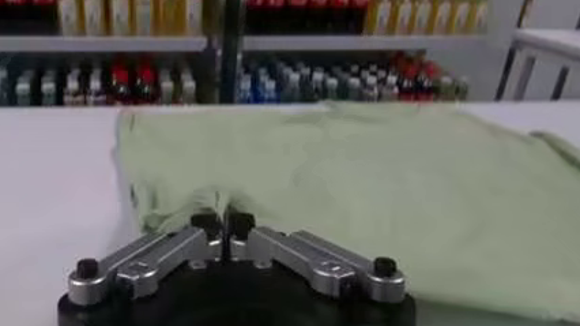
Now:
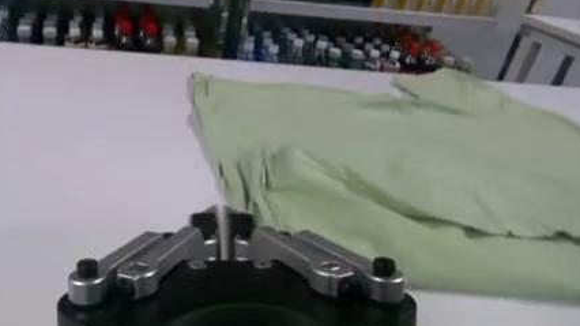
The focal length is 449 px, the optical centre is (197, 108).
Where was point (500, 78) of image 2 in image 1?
[498, 95]
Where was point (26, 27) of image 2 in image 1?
[25, 85]
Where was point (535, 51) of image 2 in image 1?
[530, 64]
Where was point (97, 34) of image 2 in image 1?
[95, 86]
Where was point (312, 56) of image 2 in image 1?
[309, 89]
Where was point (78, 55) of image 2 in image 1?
[73, 114]
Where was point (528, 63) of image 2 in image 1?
[525, 77]
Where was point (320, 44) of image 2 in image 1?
[316, 76]
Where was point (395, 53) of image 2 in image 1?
[392, 78]
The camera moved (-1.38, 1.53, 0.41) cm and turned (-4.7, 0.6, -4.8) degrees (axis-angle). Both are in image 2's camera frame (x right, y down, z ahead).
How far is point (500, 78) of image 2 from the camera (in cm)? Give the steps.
In image 1: (498, 95)
Lens distortion: small
Corrected for the turn = (498, 95) rotated by (4.7, -0.6, 4.8) degrees = (494, 83)
Parallax in x = 494 - 500 = -6 px, too small to triangulate
Estimated depth ≈ 148.9 cm
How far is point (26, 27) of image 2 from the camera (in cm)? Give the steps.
In image 1: (25, 85)
Lens distortion: small
Corrected for the turn = (25, 85) rotated by (4.7, -0.6, 4.8) degrees = (22, 33)
Parallax in y = 33 - 27 = 6 px, too small to triangulate
Estimated depth ≈ 131.1 cm
